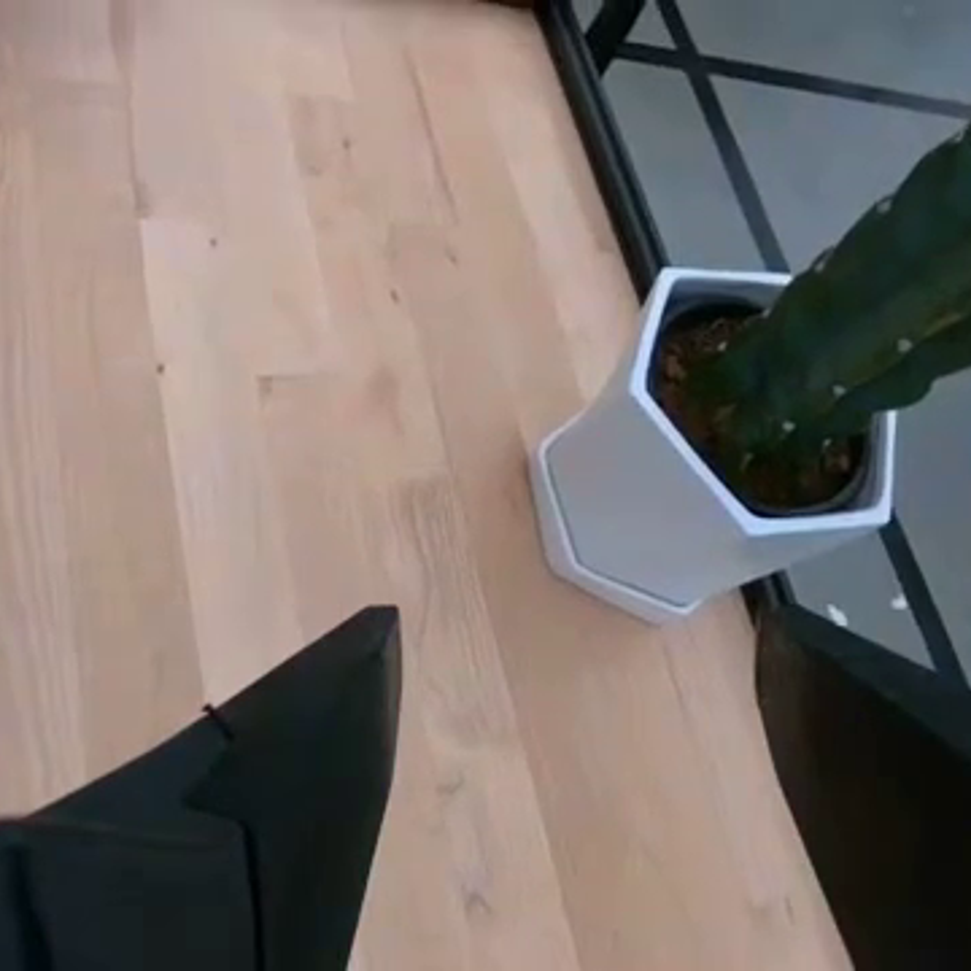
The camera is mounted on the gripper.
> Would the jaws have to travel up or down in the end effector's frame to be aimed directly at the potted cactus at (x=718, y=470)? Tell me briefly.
Move down.
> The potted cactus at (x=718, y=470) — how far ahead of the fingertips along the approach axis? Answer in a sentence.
In the pointing direction, the distance still to close between the jaws and the potted cactus at (x=718, y=470) is 25.8 centimeters.
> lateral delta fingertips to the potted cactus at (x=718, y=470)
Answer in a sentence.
The sideways correction needed to align the end effector with the potted cactus at (x=718, y=470) is 8.6 centimeters to the right.
